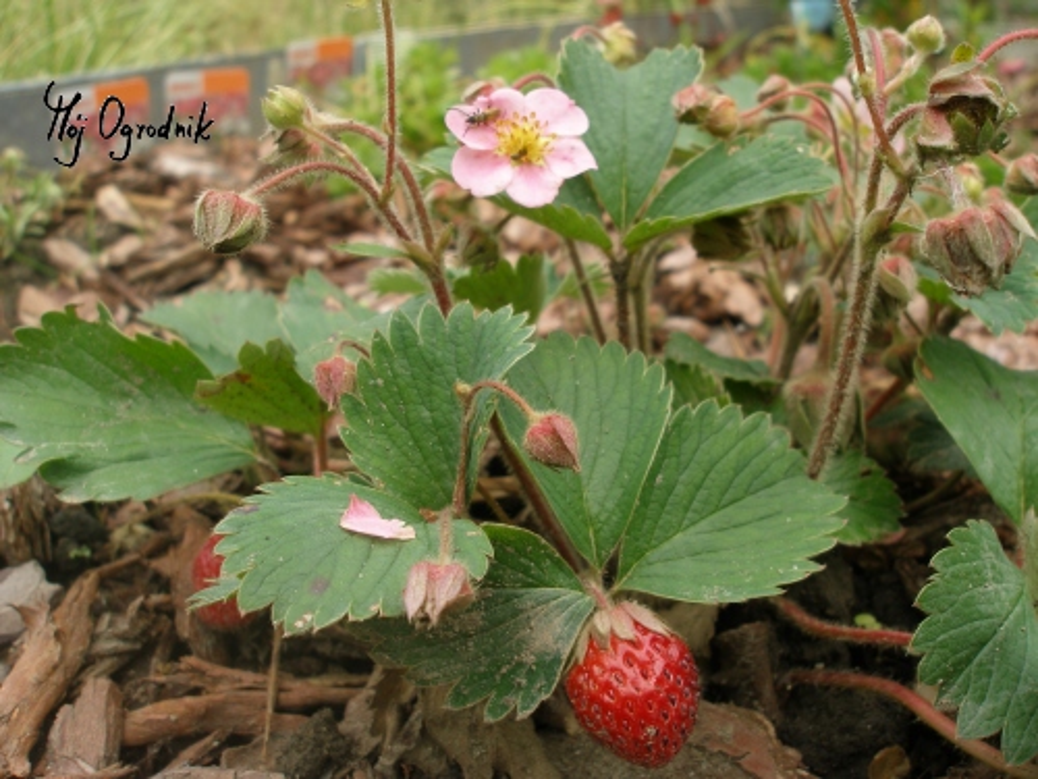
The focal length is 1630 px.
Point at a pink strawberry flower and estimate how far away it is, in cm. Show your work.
Pixel: (520, 144)
Opposite edges: (457, 150), (582, 142)
Size in the image = √((582 - 457)² + (150 - 142)²) = 125 px
Actual size ≈ 2.7 cm
Depth = focal length · actual size / size in the image = 1630 · 2.7 / 125 = 35.2 cm
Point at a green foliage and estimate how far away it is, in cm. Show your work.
Pixel: (326, 555)
Opposite edges: (225, 557), (490, 549)
Size in the image = √((490 - 225)² + (557 - 549)²) = 265 px
Actual size ≈ 4.8 cm
Depth = focal length · actual size / size in the image = 1630 · 4.8 / 265 = 29.5 cm
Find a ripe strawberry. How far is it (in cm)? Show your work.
Pixel: (636, 688)
Opposite edges: (615, 607), (657, 767)
Size in the image = √((657 - 615)² + (767 - 607)²) = 165 px
Actual size ≈ 3.0 cm
Depth = focal length · actual size / size in the image = 1630 · 3.0 / 165 = 29.6 cm
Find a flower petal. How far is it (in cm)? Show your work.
Pixel: (372, 522)
Opposite edges: (345, 512), (414, 536)
Size in the image = √((414 - 345)² + (536 - 512)²) = 73 px
Actual size ≈ 1.3 cm
Depth = focal length · actual size / size in the image = 1630 · 1.3 / 73 = 29.0 cm
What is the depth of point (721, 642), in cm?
35.7
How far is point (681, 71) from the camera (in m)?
0.381
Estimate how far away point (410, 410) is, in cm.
31.6
